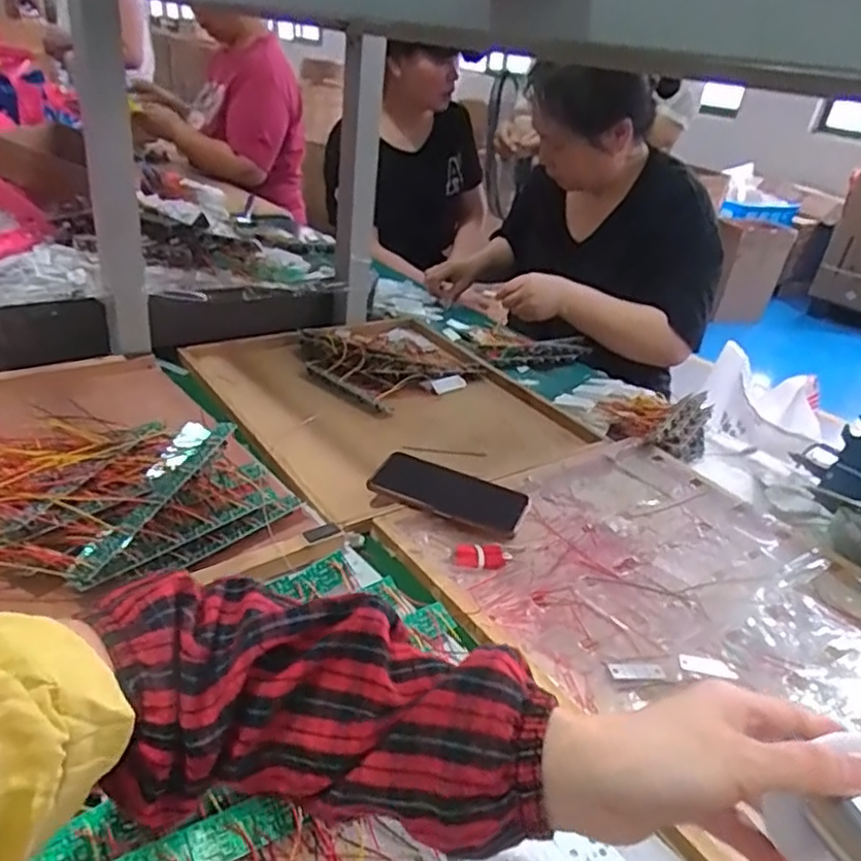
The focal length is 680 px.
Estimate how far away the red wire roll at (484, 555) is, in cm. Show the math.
Edge pixels: (452, 556), (510, 556)
True span across the line of sight ≈ 5.6 cm
Apparent span = 510 − 452 = 58 px
Distance from the camera = focal length × true span ÷ apparent span = 680 × 5.6 ÷ 58 = 65.7 cm
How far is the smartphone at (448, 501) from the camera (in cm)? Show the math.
Edge pixels: (375, 471), (520, 520)
True span across the line of sight ≈ 16.7 cm
Apparent span = √((520 − 375)² + (520 − 471)²) = 153 px
Distance from the camera = focal length × true span ÷ apparent span = 680 × 16.7 ÷ 153 = 74.2 cm
